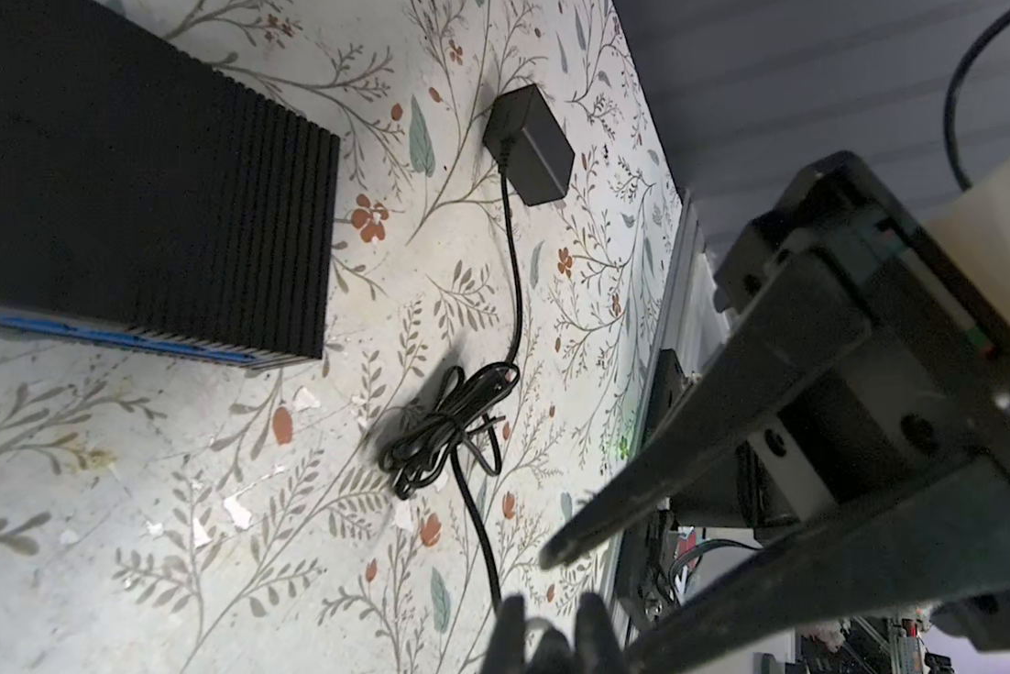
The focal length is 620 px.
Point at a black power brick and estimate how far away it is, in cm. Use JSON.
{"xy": [529, 148], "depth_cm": 31.6}
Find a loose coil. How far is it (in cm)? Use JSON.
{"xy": [444, 432], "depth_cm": 24.7}
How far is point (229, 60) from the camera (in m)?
0.193
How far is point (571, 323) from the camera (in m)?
0.377
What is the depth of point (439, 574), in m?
0.244
